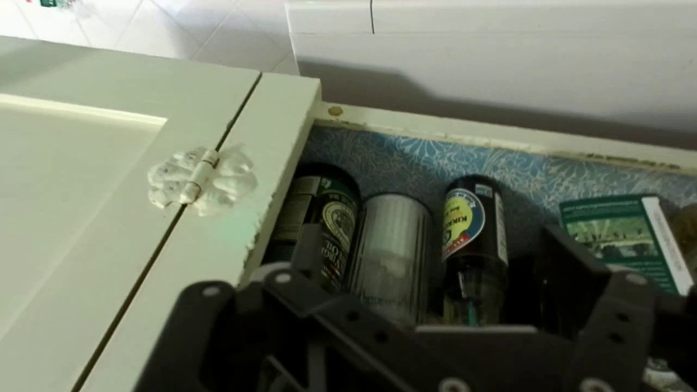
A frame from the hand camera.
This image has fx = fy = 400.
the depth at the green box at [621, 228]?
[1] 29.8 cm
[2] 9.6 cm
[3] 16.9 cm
1

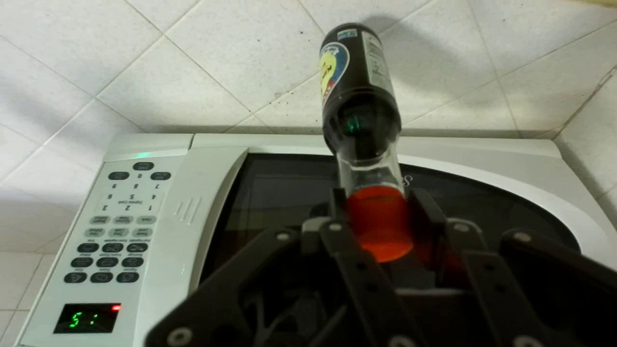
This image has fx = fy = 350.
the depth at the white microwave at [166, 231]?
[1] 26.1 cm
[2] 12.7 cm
1

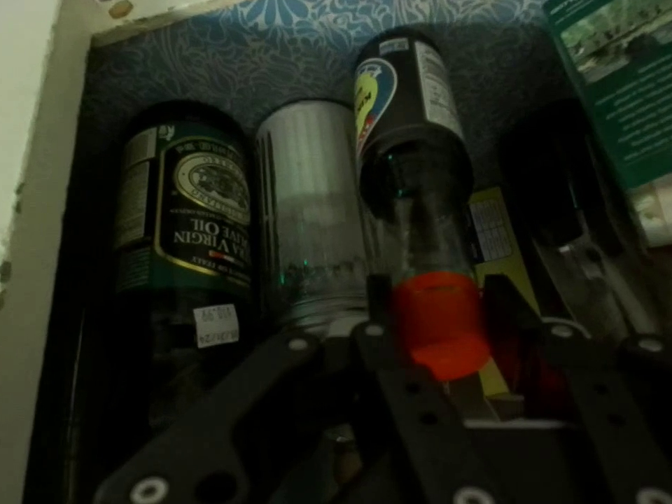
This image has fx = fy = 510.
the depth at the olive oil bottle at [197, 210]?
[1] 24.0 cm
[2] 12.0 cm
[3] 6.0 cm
1

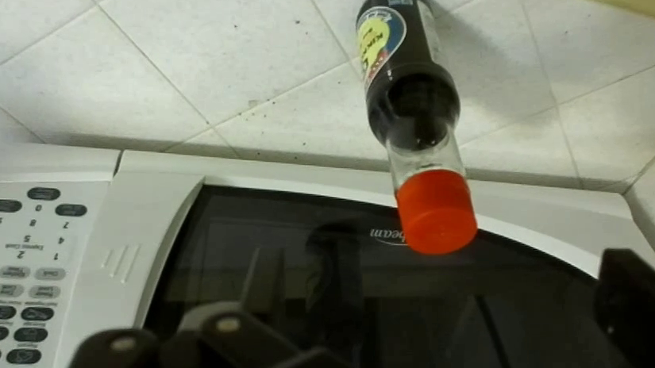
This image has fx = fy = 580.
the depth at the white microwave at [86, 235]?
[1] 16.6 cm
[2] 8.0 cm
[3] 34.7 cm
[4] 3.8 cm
3

